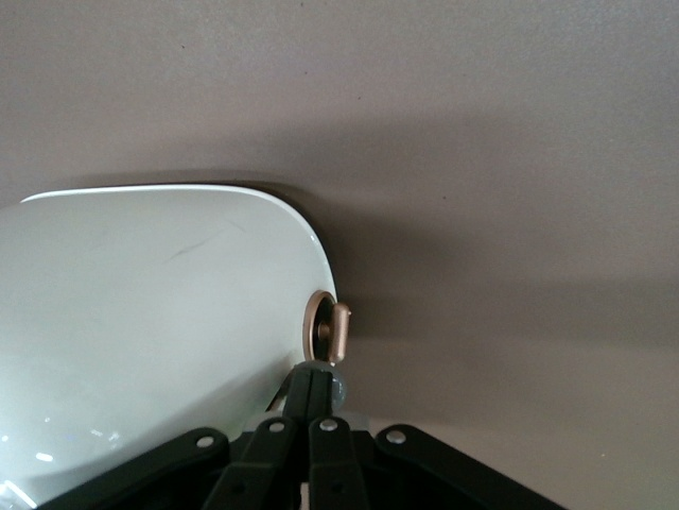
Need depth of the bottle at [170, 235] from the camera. Bottle not found.
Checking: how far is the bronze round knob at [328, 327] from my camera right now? 19.7cm.
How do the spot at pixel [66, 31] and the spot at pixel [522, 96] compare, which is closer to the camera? The spot at pixel [522, 96].
